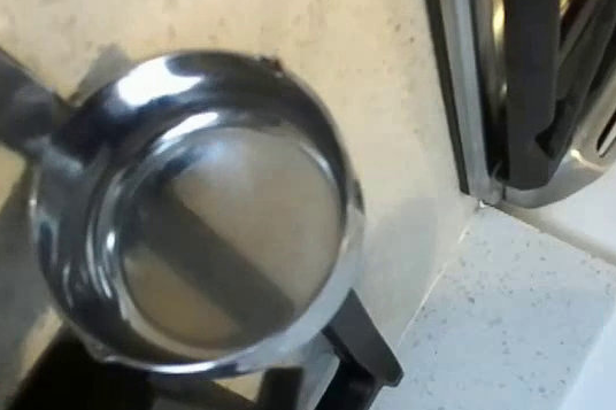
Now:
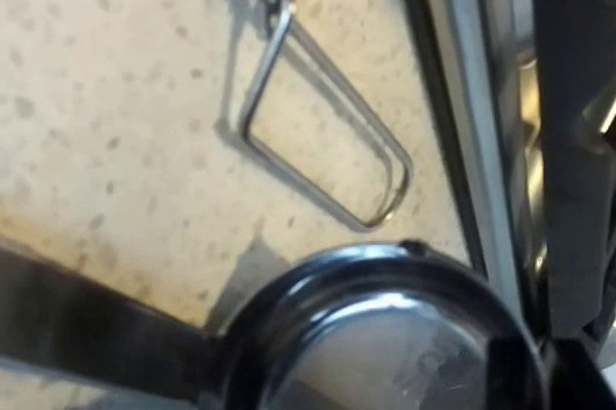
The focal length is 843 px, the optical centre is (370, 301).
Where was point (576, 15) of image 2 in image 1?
out of view
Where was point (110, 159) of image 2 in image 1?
out of view
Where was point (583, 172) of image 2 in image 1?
out of view
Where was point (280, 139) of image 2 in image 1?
out of view
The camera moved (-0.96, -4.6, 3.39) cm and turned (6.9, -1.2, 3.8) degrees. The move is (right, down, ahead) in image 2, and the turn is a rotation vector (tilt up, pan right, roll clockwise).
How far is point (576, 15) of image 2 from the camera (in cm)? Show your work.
Match in image 1: out of view, so can't triangulate
Estimated depth ≈ 18.6 cm
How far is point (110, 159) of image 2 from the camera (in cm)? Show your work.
Match in image 1: out of view, so can't triangulate
Estimated depth ≈ 12.3 cm
